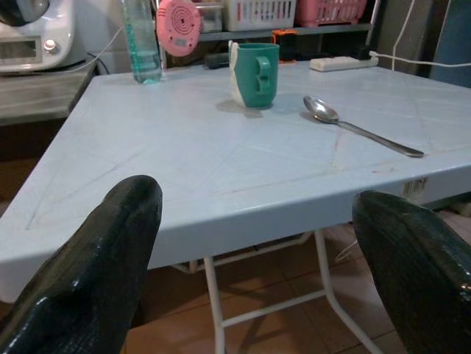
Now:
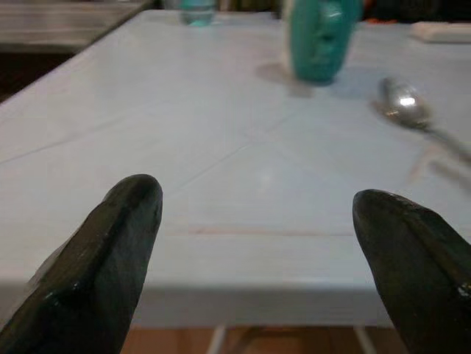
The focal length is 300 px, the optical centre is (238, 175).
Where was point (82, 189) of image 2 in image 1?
hidden
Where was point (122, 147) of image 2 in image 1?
[158, 164]
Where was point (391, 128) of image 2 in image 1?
[318, 125]
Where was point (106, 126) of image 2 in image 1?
[136, 155]
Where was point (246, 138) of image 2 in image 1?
[234, 145]
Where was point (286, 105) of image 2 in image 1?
[248, 124]
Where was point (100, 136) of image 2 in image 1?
[137, 161]
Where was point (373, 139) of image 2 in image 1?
[309, 133]
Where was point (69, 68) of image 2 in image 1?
[71, 127]
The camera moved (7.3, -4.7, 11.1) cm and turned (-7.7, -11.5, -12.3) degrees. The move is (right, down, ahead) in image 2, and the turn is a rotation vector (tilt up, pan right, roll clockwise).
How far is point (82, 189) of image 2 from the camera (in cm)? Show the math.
In image 1: hidden, so can't triangulate
Depth by eye ≈ 18.1 cm
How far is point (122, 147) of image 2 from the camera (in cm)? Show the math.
In image 1: (158, 164)
Lens distortion: small
With the camera's turn undone = (158, 164) rotated by (7.7, 11.5, 12.3) degrees = (227, 114)
Parallax in x = 227 − 122 = 105 px
Pixels from centre = 227 − 238 = -11 px
Depth = (focal length × move right − pixels from centre × move ahead) / parallax = (300 × 7.3 − (-11) × 11.1) / 105 = (2190 − (-122.1)) / 105 = 2312.1 / 105 = 22.0 cm
